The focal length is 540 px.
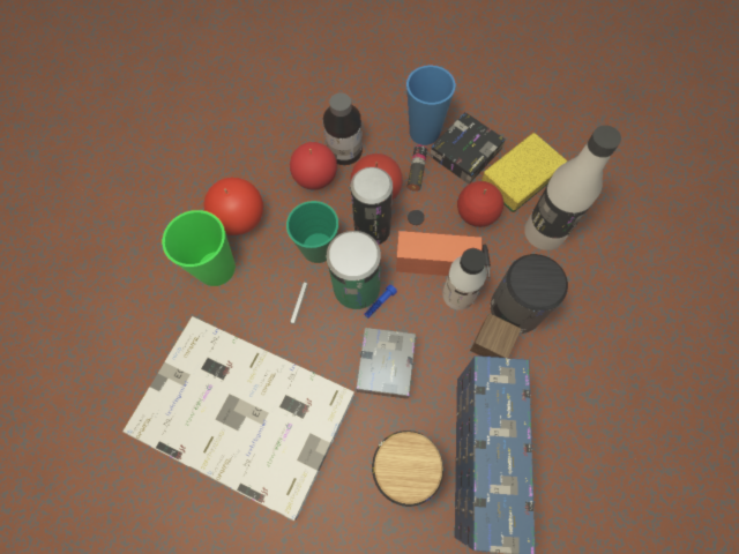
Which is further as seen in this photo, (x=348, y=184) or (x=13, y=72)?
(x=13, y=72)

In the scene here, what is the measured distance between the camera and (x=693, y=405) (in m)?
0.70

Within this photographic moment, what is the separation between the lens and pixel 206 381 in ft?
2.29

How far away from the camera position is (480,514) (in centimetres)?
53.0

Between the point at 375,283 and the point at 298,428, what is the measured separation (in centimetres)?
20.7

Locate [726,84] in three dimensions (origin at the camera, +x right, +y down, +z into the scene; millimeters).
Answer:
(587, -316, 886)

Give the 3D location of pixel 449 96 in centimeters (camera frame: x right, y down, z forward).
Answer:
(11.2, -25.1, 75.0)

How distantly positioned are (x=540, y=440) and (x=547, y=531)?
4.16 inches

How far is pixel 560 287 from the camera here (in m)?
0.65

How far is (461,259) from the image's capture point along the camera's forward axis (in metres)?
0.64

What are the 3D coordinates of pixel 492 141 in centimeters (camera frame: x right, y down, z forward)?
(18.7, -20.6, 81.9)

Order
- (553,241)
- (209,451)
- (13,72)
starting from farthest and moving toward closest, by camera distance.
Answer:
(13,72) > (553,241) > (209,451)

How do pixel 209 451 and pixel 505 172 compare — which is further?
pixel 505 172

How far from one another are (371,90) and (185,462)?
627mm

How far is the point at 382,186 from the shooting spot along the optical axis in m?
0.67

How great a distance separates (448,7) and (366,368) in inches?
26.22

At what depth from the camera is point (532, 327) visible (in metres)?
0.71

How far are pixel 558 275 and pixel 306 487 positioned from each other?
1.303 feet

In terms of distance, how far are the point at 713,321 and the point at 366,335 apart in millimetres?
477

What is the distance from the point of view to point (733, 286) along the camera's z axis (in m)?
0.76

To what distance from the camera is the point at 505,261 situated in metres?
0.78

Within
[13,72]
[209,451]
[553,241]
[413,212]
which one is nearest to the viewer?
[209,451]
